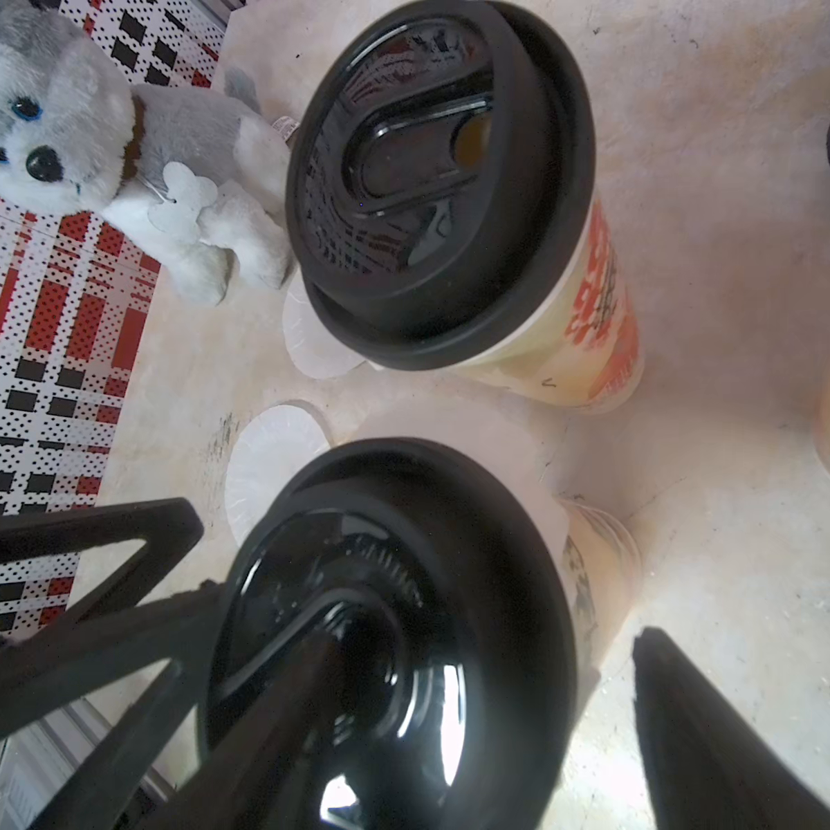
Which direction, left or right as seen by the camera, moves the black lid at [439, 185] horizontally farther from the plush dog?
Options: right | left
right
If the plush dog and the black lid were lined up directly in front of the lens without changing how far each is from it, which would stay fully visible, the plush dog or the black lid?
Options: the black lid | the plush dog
the black lid
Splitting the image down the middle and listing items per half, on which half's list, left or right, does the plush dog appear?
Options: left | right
left
